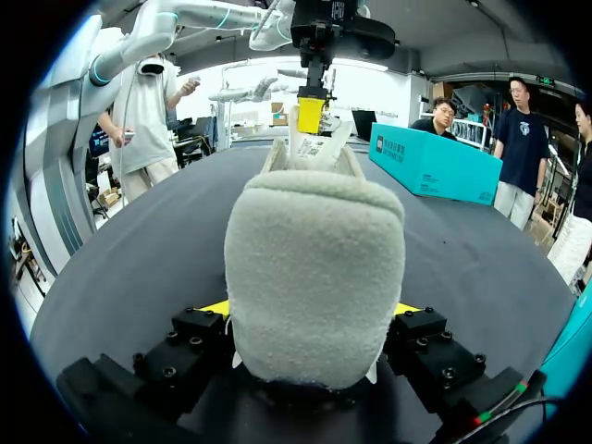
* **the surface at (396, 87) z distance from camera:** 3.5 m
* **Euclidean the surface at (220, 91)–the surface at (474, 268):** 2.1 m
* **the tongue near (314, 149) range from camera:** 0.2 m
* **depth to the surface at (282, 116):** 3.8 m
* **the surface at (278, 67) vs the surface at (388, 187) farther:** the surface at (278, 67)
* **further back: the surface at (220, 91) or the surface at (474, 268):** the surface at (220, 91)
